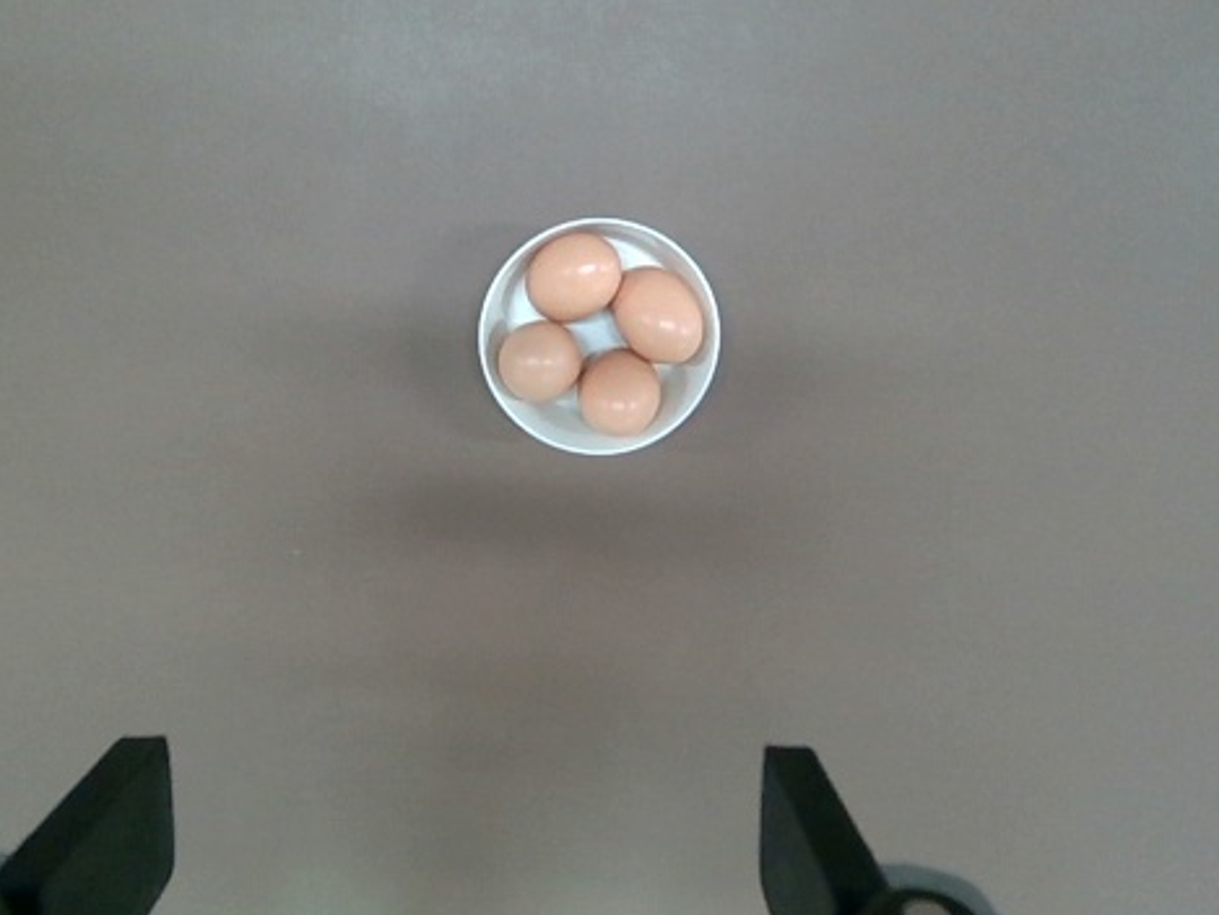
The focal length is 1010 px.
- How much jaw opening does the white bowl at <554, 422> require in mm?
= 120
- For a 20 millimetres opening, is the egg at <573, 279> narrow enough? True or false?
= False
